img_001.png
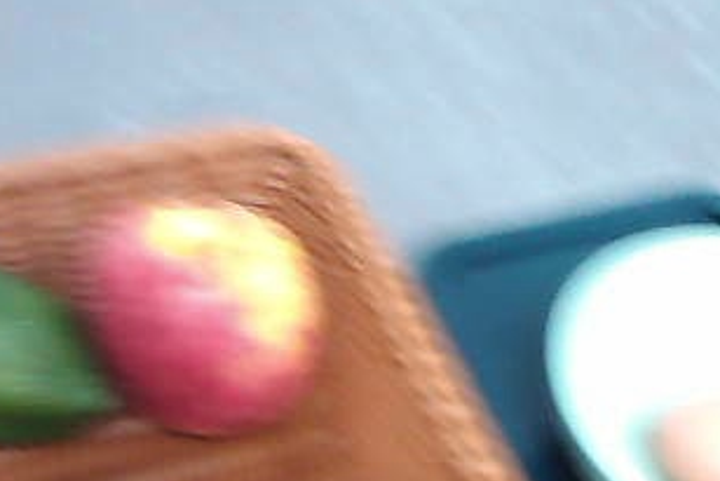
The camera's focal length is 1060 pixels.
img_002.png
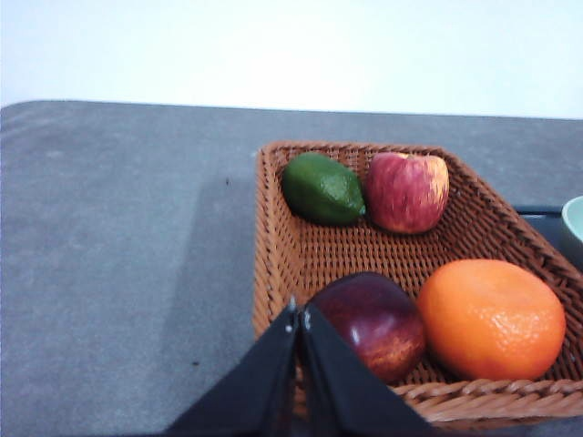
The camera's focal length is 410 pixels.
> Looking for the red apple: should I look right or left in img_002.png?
right
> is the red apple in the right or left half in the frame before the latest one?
left
